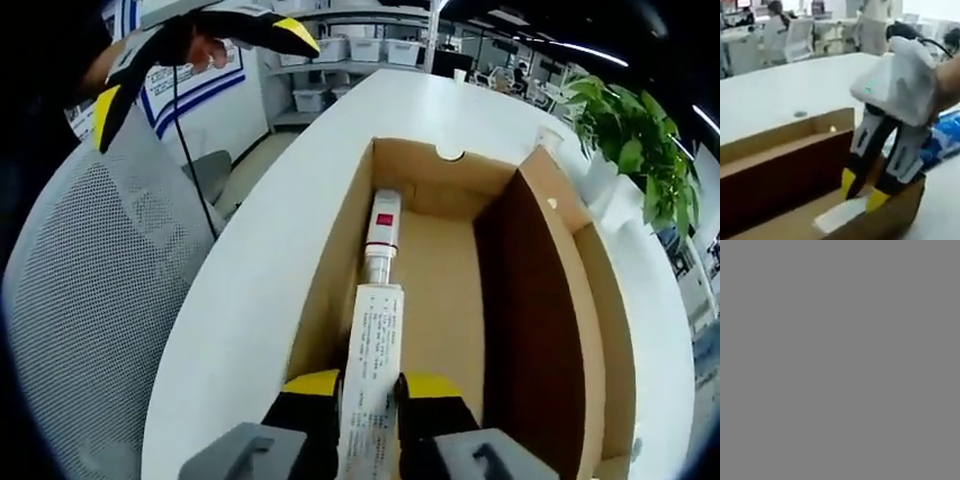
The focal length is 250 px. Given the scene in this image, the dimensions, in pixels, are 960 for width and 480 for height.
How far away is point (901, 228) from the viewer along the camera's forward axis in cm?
31.7

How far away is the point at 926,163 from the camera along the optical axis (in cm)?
45.1

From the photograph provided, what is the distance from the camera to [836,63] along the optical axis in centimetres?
118.8

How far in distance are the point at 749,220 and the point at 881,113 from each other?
245 millimetres

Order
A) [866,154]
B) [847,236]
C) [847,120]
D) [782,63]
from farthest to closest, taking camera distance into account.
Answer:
[782,63] → [847,120] → [866,154] → [847,236]

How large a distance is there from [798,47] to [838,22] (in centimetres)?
144.7

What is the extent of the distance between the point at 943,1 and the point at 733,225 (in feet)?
19.205

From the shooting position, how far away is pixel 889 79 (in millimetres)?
219

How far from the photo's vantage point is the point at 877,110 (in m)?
0.287

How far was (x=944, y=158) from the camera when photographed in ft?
1.570

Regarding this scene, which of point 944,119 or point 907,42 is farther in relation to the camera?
point 944,119

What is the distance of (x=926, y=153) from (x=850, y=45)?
13.377ft

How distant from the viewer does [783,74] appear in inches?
41.19

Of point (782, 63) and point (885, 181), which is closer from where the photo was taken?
point (885, 181)

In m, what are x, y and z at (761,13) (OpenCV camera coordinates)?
(-1.110, -1.561, 3.205)

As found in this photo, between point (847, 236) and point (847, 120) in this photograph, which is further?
point (847, 120)

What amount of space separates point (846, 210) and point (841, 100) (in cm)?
49.8

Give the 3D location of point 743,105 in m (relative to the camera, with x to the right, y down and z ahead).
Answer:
(-0.304, -0.052, 0.746)

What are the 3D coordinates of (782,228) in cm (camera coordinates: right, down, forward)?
(-8.4, 15.6, 32.6)

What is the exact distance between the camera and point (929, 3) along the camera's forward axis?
503.4cm

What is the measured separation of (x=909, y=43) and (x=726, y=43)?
3183 millimetres

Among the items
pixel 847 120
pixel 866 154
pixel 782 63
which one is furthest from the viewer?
pixel 782 63

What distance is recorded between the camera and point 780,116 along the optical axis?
0.666m
